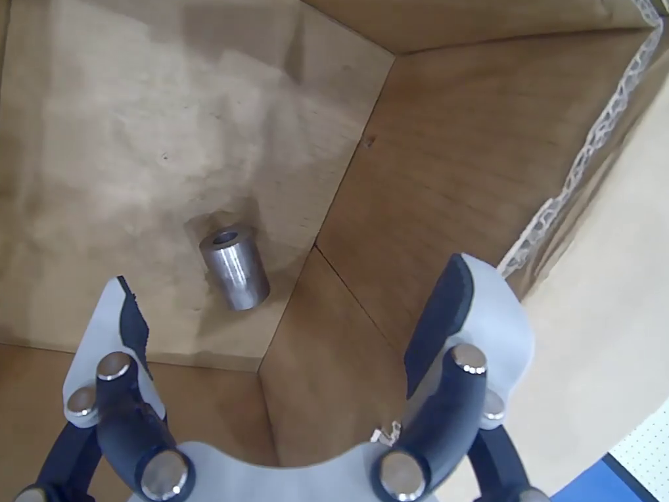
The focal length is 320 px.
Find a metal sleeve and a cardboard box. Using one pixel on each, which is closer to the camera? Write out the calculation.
Metal sleeve: pixel (234, 272), depth ≈ 21.4 cm
Cardboard box: pixel (477, 129), depth ≈ 14.4 cm
Compare the depths: 14.4 < 21.4
Closer to the camera: cardboard box
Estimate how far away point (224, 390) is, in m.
0.27
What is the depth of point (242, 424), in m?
0.25
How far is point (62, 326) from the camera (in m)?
0.23
